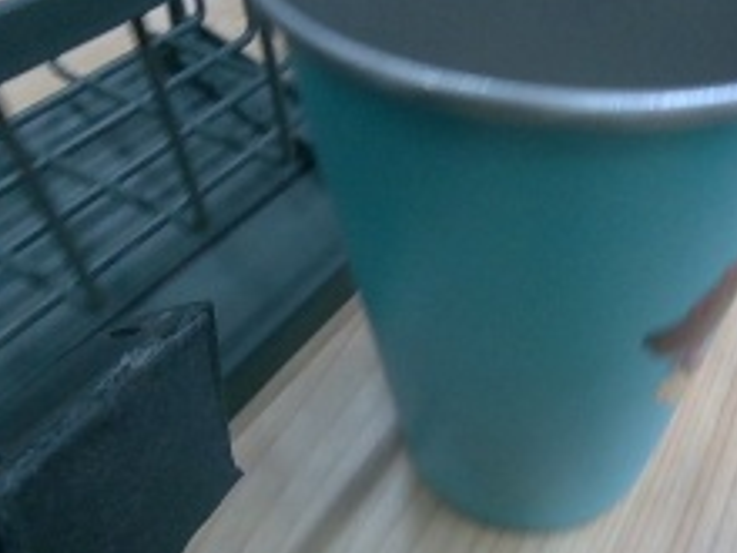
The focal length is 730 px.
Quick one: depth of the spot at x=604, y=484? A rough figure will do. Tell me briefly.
0.14 m or so.
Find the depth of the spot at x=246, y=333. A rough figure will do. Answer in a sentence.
I'd say 0.18 m.
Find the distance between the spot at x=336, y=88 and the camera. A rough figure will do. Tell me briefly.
0.08 m from the camera.
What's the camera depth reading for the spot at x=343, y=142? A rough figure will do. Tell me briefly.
Approximately 0.09 m.
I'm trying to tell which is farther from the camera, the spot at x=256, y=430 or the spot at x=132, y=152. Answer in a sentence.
The spot at x=132, y=152 is deeper.
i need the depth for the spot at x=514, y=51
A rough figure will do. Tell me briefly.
0.14 m or so.
